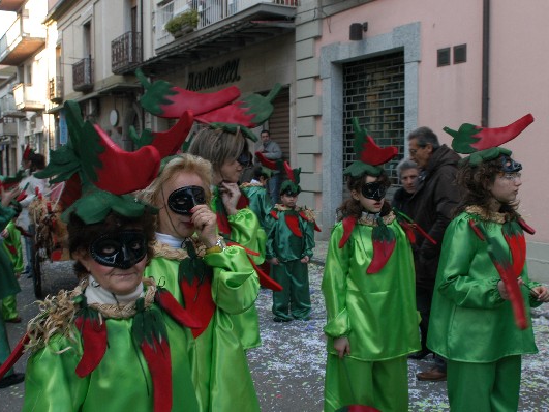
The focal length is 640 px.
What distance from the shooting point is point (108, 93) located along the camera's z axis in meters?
23.4

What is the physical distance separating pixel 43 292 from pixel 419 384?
5.10 meters

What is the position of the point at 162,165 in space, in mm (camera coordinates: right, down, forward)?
(-462, -169, 2627)

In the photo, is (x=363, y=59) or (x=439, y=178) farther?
(x=363, y=59)

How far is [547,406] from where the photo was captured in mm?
4443

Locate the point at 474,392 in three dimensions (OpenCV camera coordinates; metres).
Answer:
(1.05, 0.99, 3.38)

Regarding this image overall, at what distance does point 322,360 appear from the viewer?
559 centimetres

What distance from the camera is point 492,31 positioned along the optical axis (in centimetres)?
890

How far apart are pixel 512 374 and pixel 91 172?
2.66 m

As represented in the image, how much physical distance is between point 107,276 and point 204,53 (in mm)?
15614

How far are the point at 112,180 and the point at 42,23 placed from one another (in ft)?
111

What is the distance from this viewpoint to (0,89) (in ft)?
170

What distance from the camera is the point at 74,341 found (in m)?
1.98

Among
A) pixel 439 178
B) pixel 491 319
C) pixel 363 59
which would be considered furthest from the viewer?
pixel 363 59

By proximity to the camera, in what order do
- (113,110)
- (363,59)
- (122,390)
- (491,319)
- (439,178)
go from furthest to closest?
(113,110) → (363,59) → (439,178) → (491,319) → (122,390)

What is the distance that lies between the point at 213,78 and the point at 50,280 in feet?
34.8

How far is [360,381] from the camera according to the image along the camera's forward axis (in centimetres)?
369

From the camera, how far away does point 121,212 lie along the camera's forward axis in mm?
1935

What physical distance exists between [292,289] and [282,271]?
8.7 inches

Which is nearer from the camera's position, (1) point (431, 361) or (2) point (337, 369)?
(2) point (337, 369)

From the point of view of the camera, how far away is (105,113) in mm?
25155

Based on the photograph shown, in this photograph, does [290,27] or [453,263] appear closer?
[453,263]

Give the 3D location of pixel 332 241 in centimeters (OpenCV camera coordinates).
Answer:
(36, 22, 393)
